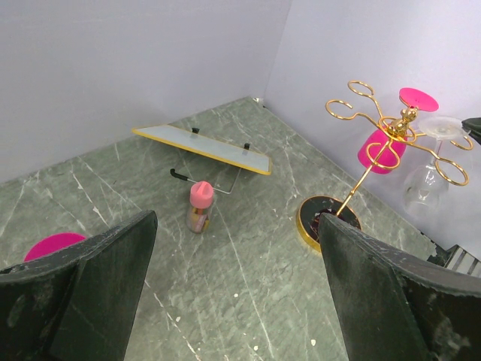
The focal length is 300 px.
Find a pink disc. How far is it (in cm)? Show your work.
Position in the image: (413, 97)
Endpoints: (399, 92), (438, 107)
Size in the image = sqrt((438 - 399)^2 + (107 - 92)^2) = 42 px
Real size ≈ 7.6 cm
Distance = focal length * real size / size in the image = 300 * 7.6 / 42 = 54.3 cm
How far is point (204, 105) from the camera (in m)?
0.875
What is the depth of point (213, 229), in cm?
63.2
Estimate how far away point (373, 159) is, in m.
0.597
